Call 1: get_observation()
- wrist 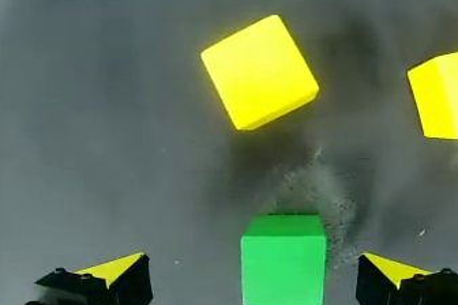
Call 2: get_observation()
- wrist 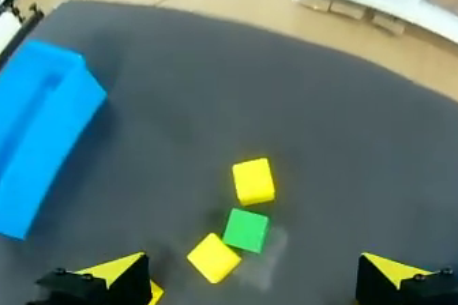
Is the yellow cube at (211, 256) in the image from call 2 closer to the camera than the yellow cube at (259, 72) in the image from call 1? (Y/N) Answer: N
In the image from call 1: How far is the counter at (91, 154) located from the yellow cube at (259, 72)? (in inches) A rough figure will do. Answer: approximately 4 inches
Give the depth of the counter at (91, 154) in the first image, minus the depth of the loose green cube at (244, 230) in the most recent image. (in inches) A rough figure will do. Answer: -4 inches
